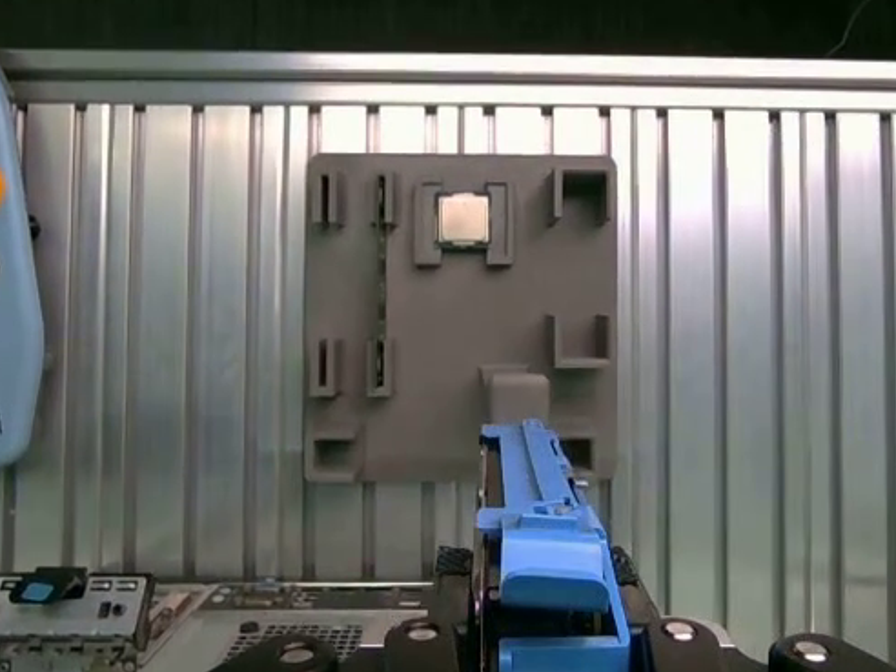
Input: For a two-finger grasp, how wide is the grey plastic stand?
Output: 0.200 m
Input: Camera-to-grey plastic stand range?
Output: 0.475 m
